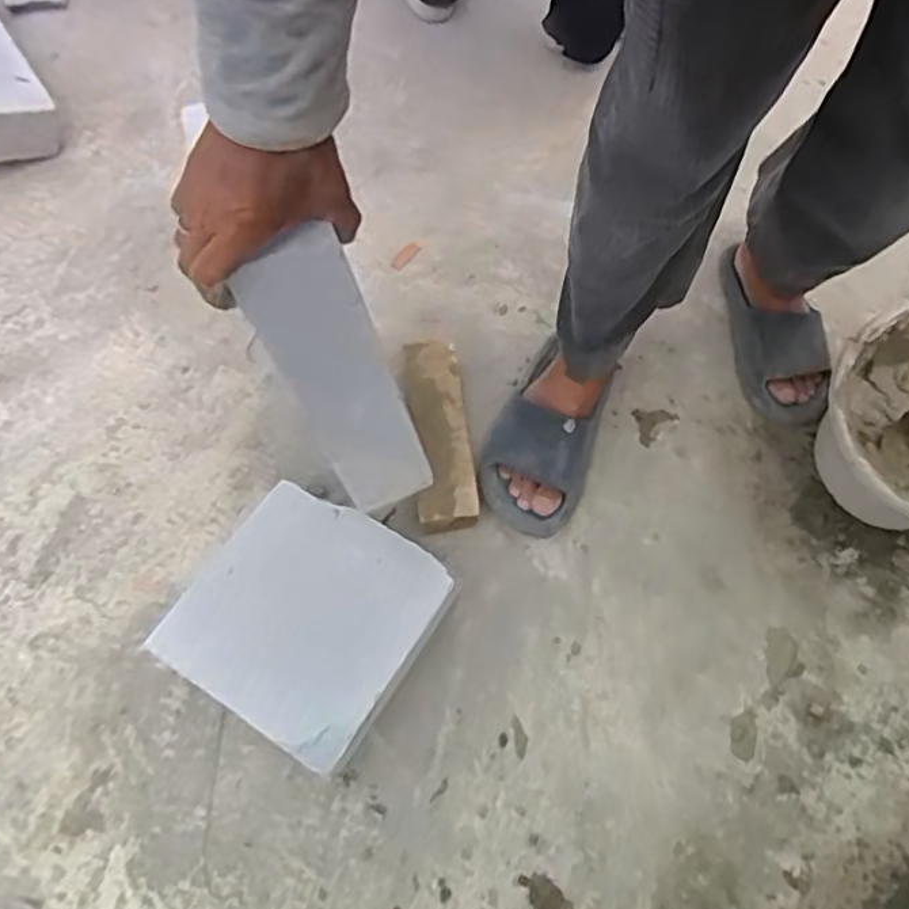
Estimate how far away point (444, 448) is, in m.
0.831
